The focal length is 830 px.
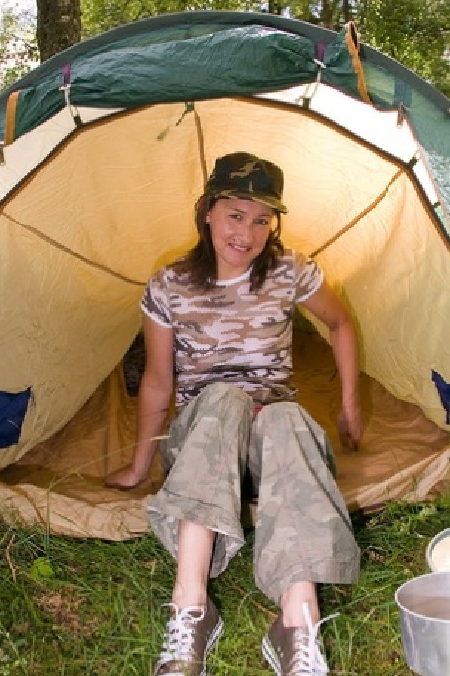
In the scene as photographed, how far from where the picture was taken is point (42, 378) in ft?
9.65

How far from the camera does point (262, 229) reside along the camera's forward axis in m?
2.51

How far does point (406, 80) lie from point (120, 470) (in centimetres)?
156

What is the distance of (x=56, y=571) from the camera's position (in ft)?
7.43

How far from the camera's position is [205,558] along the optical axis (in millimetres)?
1998

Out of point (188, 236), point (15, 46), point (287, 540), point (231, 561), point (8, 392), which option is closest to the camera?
point (287, 540)

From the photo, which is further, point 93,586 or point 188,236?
point 188,236

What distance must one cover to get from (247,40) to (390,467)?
1440mm

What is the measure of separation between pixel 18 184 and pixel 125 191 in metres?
0.64

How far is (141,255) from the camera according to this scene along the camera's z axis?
3517 millimetres

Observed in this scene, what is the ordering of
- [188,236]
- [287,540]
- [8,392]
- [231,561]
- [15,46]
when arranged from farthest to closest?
[15,46] > [188,236] > [8,392] > [231,561] > [287,540]

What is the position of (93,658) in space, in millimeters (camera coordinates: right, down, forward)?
(-318, 777, 1966)

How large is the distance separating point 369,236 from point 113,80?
146cm

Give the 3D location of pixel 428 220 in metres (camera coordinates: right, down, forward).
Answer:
(0.70, -0.40, 2.87)

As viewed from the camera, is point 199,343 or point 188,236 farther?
point 188,236

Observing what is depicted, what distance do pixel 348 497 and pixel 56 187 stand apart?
1.46m

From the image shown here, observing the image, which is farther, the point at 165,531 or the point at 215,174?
the point at 215,174

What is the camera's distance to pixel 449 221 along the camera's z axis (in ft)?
5.81

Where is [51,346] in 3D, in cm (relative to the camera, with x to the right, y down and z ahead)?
(-63, 3, 299)

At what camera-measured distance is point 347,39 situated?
204 cm

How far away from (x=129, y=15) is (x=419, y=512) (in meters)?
10.3

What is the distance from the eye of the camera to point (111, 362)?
3.40 metres

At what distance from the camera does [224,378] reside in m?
2.51
